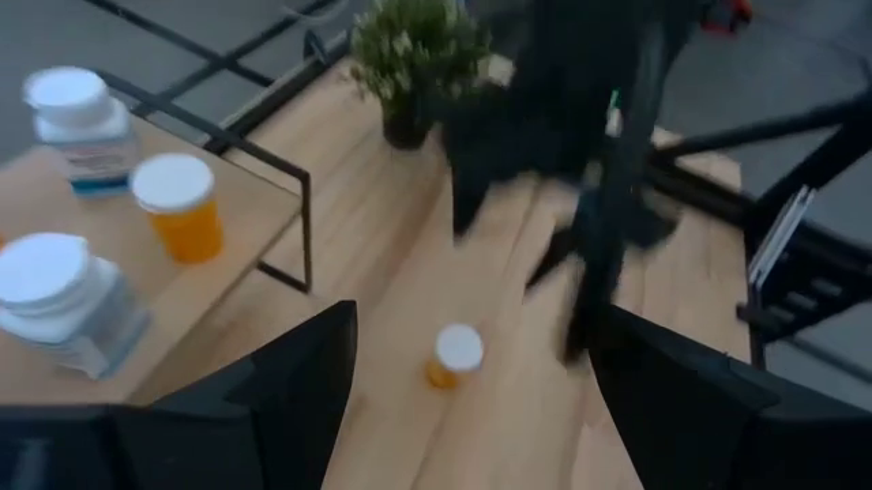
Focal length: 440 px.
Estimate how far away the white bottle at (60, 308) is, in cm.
21.6
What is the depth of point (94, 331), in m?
0.225
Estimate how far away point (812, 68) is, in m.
3.364
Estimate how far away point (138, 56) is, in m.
1.909
